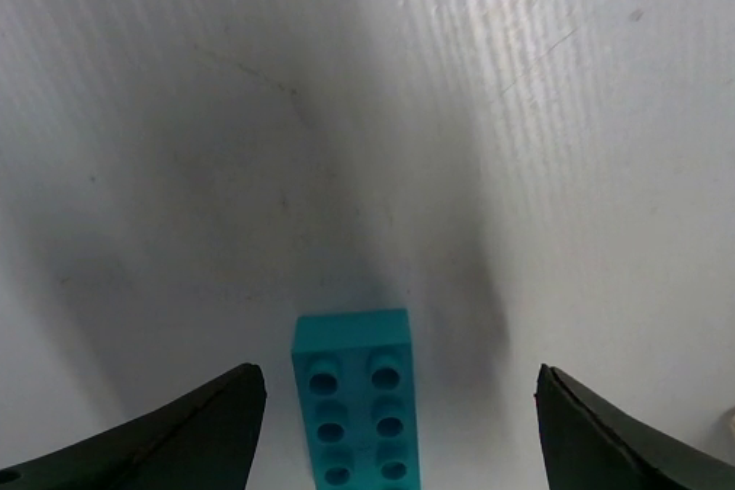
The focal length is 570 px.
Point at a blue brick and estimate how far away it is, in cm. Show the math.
Position in the image: (359, 418)
Opposite edges: (304, 422), (415, 413)
Size in the image = sqrt((415 - 304)**2 + (422 - 413)**2) = 111 px
Actual size ~ 3.0 cm
Distance from the camera = focal length * actual size / size in the image = 570 * 3.0 / 111 = 15.4 cm
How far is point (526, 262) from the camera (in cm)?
15.9
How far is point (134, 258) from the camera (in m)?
0.15
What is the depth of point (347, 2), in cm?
12.4
